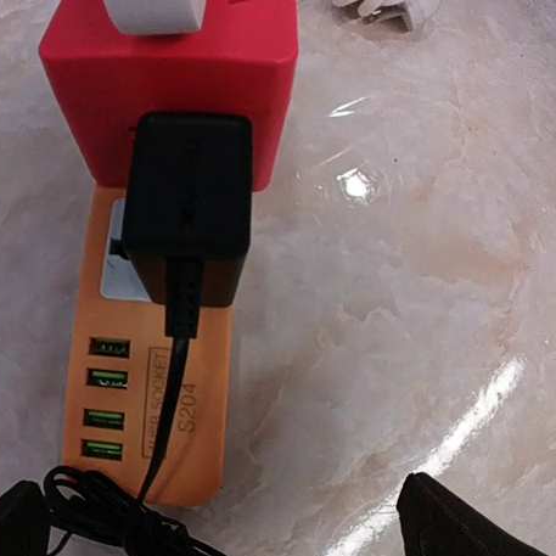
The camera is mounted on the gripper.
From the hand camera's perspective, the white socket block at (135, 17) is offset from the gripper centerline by 10.4 cm up.
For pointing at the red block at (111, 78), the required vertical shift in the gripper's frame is up.
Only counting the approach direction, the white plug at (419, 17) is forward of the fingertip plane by 16.6 cm.
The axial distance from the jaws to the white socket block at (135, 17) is 2.4 cm.
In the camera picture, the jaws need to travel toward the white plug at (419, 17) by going up.
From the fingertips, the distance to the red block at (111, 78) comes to 10.2 cm.
